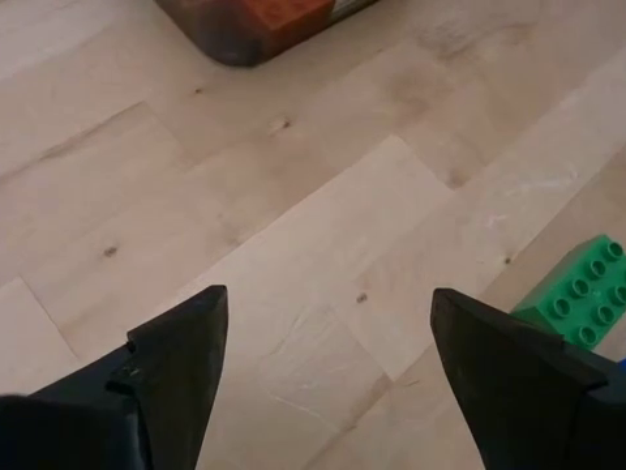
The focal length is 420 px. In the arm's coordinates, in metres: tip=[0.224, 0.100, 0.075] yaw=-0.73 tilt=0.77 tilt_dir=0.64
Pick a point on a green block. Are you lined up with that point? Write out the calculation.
Green block: pixel (584, 294)
Where the gripper would land if it went straight down: (276, 359)
Gap right in the picture ≈ 0.148 m
Gap up in the picture ≈ 0.030 m
Picture right, in the arm's axes = (cos(yaw), sin(yaw)) = (cos(-0.73), sin(-0.73)) = (0.745, -0.667)
Picture up, in the arm's axes = (-sin(yaw), cos(yaw)) = (0.667, 0.745)
Move = gap right × picture right + gap up × picture up = 0.148 × (0.745, -0.667) + 0.030 × (0.667, 0.745) = (0.130, -0.076) m
Target = tip + move = (0.224, 0.100) + (0.130, -0.076) = (0.354, 0.024) m
Distance to move = √(0.130² + (-0.076)²) = 0.151 m
Lined up (within 0.02 m)? 0.151 ≥ 0.02, so no
